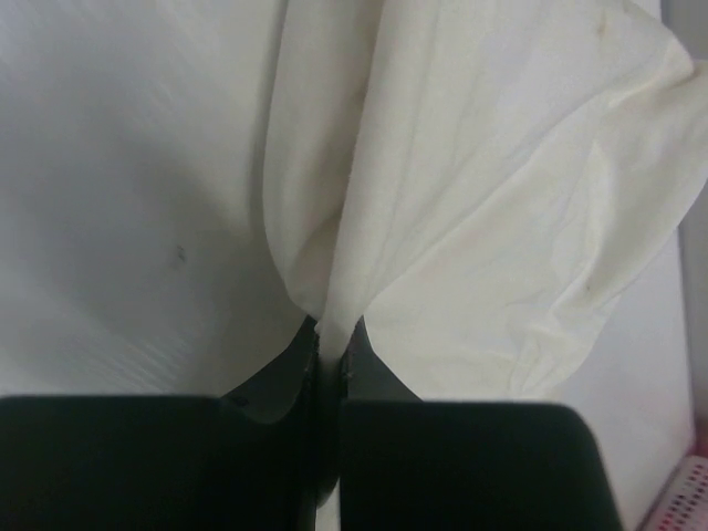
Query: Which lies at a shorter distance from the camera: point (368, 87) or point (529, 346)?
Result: point (368, 87)
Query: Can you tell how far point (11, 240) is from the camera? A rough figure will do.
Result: 11 centimetres
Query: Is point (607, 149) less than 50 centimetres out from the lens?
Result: yes
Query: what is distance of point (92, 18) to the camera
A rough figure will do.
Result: 11 centimetres
